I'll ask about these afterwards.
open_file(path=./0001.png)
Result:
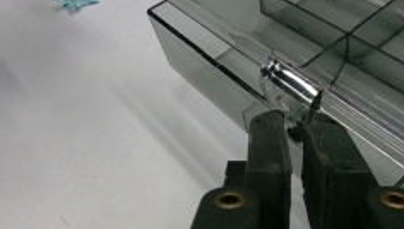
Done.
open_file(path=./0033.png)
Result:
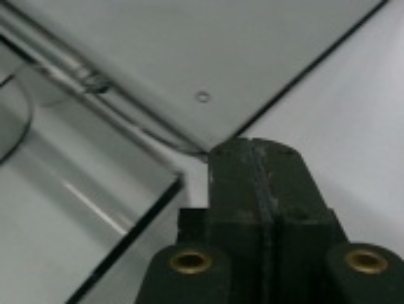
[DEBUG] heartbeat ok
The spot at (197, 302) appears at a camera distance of 6.1 centimeters.
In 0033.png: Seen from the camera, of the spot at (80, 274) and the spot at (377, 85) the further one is the spot at (377, 85).
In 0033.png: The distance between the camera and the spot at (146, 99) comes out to 15.8 centimeters.
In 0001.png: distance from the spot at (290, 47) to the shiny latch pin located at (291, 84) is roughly 10.7 centimeters
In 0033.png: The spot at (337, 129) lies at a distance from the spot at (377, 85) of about 2.1 centimeters.
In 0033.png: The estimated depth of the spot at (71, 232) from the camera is 14.0 centimeters.
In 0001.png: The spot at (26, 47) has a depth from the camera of 25.4 centimeters.
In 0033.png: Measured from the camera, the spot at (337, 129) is 15.0 centimeters away.
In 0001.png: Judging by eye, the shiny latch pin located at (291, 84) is 9.4 centimeters from the camera.
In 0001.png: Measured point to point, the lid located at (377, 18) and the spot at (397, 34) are 2.8 centimeters apart.
